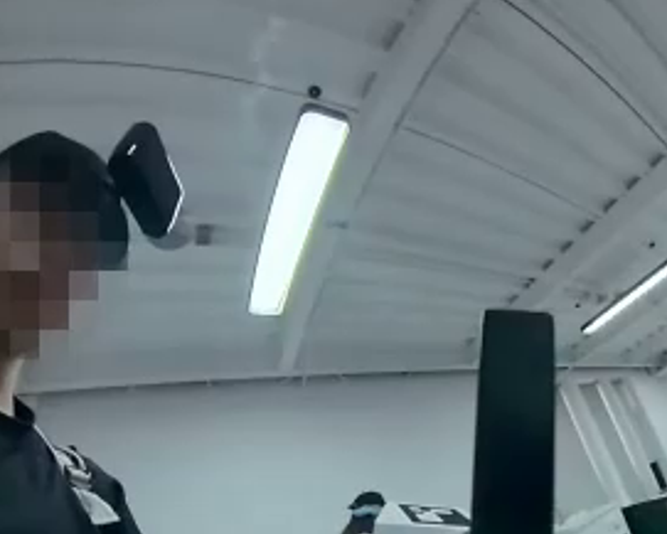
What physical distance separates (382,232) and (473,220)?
575 millimetres

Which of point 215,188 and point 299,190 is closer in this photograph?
point 299,190

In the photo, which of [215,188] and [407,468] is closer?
[215,188]

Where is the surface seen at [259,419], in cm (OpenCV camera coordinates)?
(-60.8, 108.8, 280.7)

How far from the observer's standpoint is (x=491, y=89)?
1730mm

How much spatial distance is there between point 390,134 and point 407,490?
2459mm

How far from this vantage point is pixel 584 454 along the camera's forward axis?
3.26 metres

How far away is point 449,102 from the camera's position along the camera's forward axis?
1.78 meters

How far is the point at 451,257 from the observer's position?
2542mm

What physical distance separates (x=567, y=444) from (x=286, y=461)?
3132 mm

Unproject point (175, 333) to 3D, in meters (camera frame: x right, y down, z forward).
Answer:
(-1.055, 0.382, 2.629)

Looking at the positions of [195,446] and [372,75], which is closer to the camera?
[372,75]

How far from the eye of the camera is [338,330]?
2970 mm

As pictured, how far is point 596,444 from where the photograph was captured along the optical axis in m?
3.37

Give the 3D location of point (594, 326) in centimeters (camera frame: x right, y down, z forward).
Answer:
(241.4, 42.1, 295.5)

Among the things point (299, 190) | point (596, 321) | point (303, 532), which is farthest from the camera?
point (596, 321)

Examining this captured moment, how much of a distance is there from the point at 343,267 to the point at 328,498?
5.369 ft

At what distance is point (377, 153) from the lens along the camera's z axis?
177.5 centimetres

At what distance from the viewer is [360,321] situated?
2.93 m

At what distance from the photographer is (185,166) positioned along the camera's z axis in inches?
73.04

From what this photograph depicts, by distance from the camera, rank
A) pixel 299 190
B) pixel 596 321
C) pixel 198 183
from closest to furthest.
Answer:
pixel 299 190 < pixel 198 183 < pixel 596 321

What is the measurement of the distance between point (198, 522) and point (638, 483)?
16.382 ft

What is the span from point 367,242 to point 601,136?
59.77 inches
